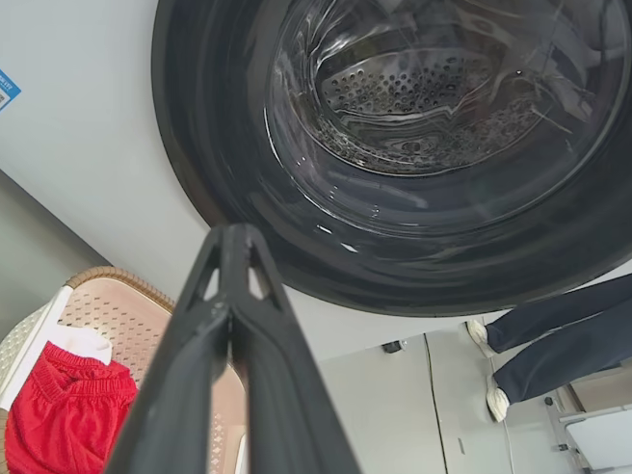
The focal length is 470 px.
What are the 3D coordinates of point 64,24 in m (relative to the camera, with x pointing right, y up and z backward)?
(-0.224, 0.193, -0.382)

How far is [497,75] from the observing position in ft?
1.496

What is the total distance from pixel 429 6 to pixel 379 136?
131mm

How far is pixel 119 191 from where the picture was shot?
501 mm

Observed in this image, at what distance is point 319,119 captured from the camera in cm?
46.9

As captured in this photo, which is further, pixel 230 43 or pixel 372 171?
pixel 372 171

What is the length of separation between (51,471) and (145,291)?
196 millimetres

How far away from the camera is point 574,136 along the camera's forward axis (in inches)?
18.19

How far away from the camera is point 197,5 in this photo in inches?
13.82

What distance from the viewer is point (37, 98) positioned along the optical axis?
1.410ft

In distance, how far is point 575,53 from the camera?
414mm

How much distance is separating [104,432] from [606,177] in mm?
533

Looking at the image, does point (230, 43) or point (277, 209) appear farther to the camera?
point (277, 209)

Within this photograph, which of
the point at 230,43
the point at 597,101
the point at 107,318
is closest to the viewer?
the point at 230,43

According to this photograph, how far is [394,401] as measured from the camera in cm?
143.7

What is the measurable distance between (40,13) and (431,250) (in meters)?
0.454

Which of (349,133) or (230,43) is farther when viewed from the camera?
(349,133)

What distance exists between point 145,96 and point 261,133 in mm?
117

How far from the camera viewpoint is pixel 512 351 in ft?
7.552

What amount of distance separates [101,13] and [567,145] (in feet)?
1.438

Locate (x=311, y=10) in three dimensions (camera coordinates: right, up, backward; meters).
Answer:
(-0.003, 0.187, -0.384)

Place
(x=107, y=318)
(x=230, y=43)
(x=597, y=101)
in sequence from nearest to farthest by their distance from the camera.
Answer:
(x=230, y=43), (x=597, y=101), (x=107, y=318)

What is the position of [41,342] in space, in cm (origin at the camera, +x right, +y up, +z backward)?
(-21.7, -8.6, -34.3)
